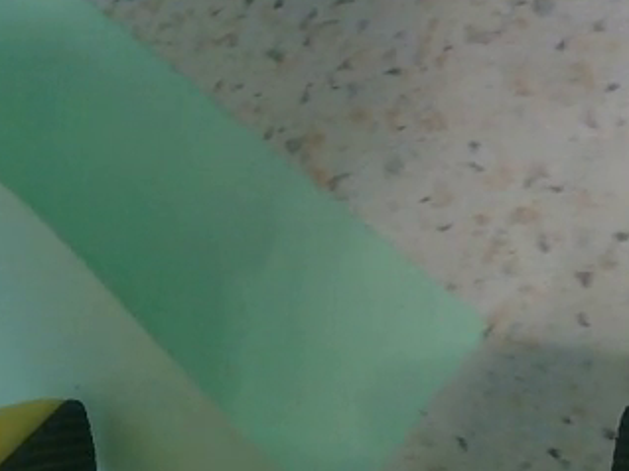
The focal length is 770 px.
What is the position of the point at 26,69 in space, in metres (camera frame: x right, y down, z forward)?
(-0.056, -0.032, 0.148)

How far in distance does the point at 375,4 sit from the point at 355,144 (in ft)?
0.076

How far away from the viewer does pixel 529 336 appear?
11.5 cm

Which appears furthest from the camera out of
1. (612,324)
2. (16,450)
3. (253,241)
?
(253,241)

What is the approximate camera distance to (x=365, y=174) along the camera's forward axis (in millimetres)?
124

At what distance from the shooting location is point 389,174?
0.402ft

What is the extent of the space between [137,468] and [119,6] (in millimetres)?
82

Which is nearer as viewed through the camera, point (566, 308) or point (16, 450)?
point (16, 450)

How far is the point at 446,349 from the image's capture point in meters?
0.120

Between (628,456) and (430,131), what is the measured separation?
54mm

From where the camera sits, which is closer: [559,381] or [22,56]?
[559,381]

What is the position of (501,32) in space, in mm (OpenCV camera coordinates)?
(29, -31, 115)

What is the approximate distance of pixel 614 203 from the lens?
11.0cm

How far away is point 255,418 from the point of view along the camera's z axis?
0.433 ft

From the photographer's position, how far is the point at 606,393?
0.366 feet

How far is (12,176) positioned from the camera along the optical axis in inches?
5.87

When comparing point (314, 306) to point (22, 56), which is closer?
point (314, 306)

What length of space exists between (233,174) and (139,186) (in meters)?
0.019

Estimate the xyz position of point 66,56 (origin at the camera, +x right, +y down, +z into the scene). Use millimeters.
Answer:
(-47, -34, 144)

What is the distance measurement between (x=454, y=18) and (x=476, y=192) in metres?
0.028

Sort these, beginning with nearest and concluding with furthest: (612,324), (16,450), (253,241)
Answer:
(16,450)
(612,324)
(253,241)

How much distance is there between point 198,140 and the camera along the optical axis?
5.30 inches
